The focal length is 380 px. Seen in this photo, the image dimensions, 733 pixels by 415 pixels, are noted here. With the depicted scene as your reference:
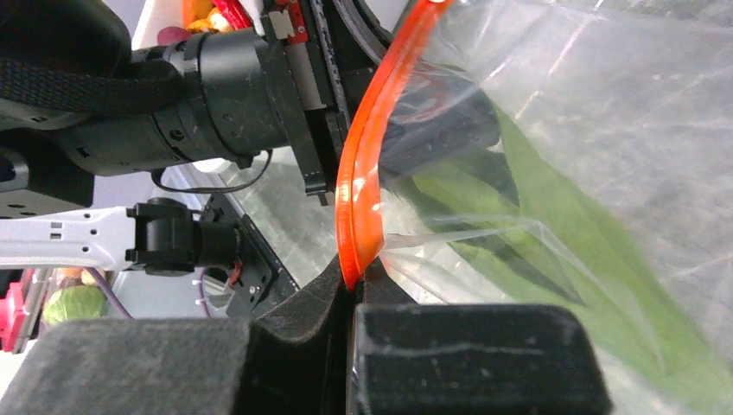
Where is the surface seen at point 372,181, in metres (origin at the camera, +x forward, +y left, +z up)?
(0.114, 0.000, 0.007)

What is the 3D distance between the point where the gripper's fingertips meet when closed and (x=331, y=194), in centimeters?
4.4

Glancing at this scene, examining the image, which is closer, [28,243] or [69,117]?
[69,117]

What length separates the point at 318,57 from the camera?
14.4 centimetres

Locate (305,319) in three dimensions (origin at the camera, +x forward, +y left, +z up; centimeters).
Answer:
(7.6, 1.4, -2.3)

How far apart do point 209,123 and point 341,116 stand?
0.06 m

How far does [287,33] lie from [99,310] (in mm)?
893

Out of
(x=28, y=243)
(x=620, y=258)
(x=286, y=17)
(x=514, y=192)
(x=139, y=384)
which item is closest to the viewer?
(x=139, y=384)

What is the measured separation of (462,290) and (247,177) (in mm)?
362

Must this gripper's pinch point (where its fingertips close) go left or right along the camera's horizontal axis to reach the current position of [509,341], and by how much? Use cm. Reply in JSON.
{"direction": "right", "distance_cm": 1.7}

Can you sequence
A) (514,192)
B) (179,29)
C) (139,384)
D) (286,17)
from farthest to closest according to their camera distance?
(179,29)
(514,192)
(286,17)
(139,384)

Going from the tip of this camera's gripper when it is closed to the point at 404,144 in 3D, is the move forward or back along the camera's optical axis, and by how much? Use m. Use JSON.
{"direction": "forward", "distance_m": 0.055}

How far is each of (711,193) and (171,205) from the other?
50.8cm

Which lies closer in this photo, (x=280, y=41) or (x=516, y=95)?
(x=280, y=41)

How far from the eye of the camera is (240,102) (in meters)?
0.16

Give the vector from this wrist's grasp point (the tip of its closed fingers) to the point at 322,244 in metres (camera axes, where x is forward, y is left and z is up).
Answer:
(0.294, 0.054, -0.027)

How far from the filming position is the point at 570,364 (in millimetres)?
31

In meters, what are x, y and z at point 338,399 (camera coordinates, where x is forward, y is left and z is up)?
(0.070, 0.007, -0.036)

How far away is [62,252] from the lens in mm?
364

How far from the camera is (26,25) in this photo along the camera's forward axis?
113mm

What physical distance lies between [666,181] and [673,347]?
109 mm

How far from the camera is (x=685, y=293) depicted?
0.795 feet

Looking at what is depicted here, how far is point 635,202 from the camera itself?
0.26 metres

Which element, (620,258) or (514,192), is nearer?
(620,258)

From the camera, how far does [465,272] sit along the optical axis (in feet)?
1.07

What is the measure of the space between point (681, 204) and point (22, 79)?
0.35m

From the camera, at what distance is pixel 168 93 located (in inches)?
6.08
